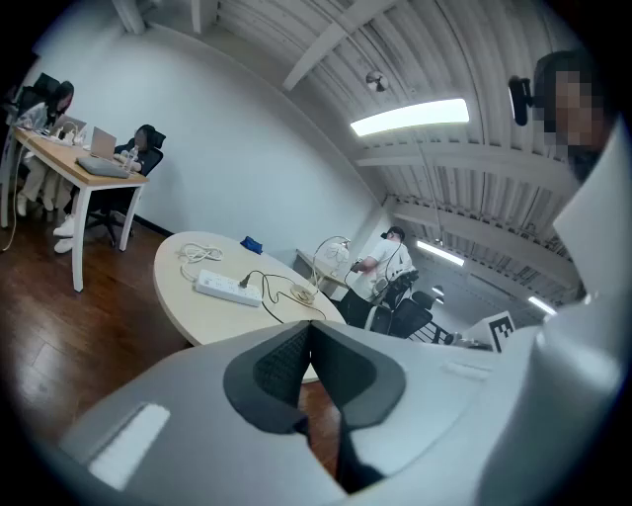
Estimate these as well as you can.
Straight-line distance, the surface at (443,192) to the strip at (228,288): 3.13 metres.
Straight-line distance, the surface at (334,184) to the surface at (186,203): 2.24 metres.
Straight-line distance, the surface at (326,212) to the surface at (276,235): 0.97 metres.
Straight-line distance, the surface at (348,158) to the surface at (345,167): 0.21 metres.
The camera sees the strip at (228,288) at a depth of 0.41 metres.
